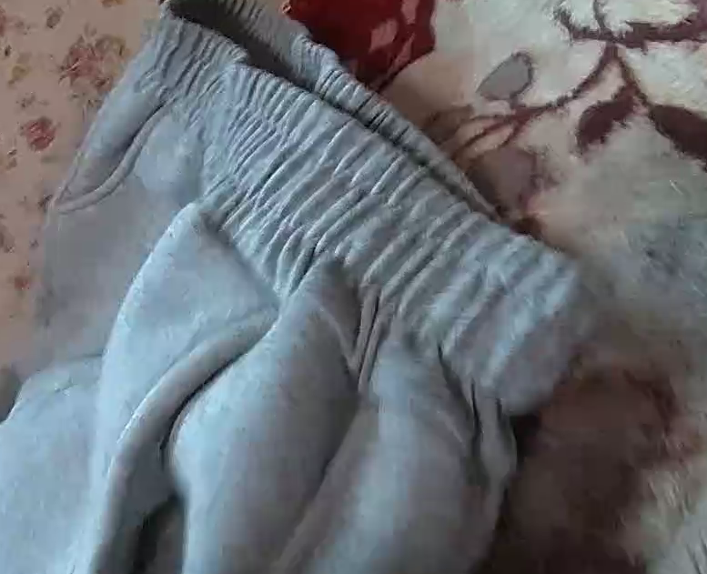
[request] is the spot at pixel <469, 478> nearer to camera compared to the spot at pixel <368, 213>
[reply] Yes.
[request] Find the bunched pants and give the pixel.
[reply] <248, 508>
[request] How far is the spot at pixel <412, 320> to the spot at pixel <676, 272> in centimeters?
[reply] 6.4 cm.
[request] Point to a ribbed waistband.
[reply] <367, 207>
